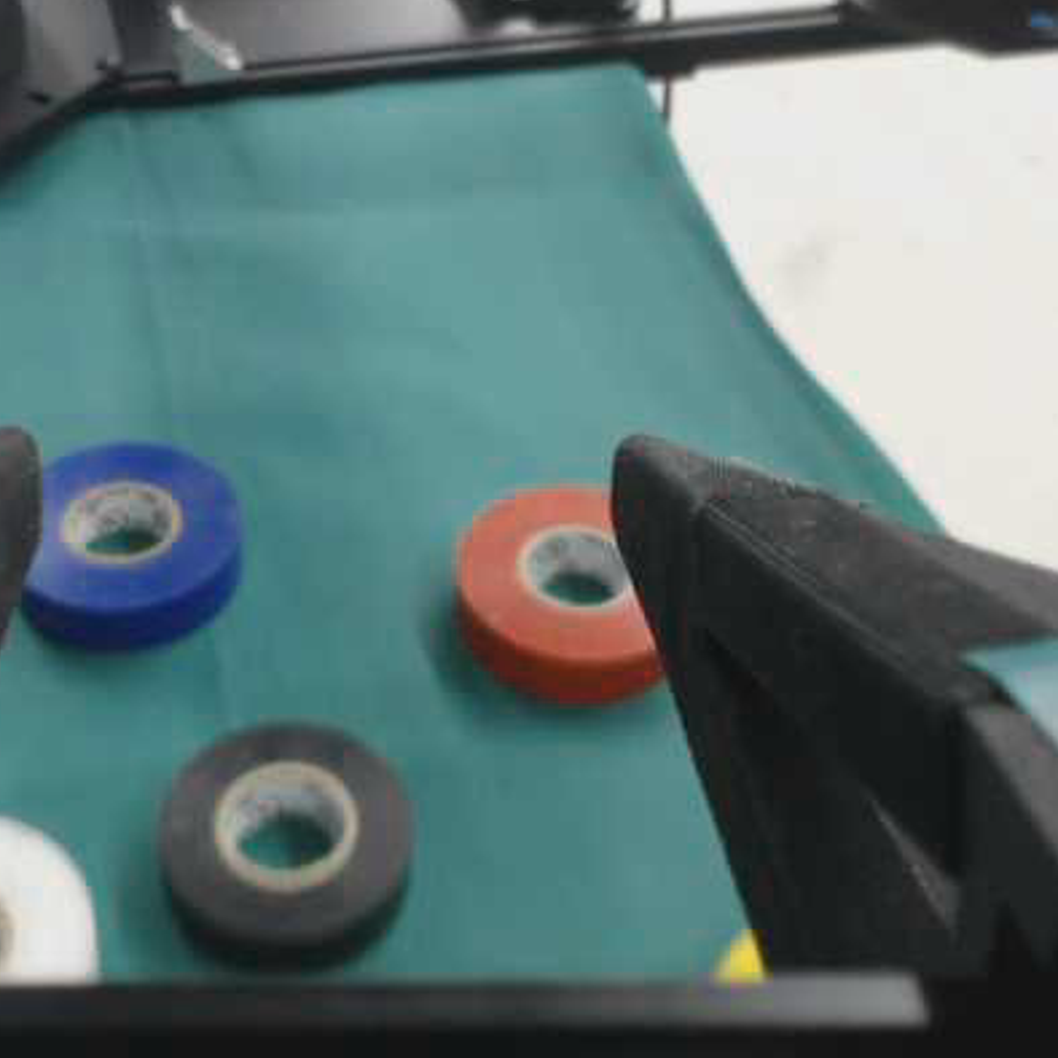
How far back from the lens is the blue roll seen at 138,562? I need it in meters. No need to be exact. Close to 0.52 meters.
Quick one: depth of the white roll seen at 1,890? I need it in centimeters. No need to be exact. Looks like 43 centimeters.
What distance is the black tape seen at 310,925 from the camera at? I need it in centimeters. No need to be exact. I'd estimate 42 centimeters.
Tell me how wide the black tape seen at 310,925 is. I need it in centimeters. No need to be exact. Something like 7 centimeters.
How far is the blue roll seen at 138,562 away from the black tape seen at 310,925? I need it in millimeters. My estimate is 136 millimeters.
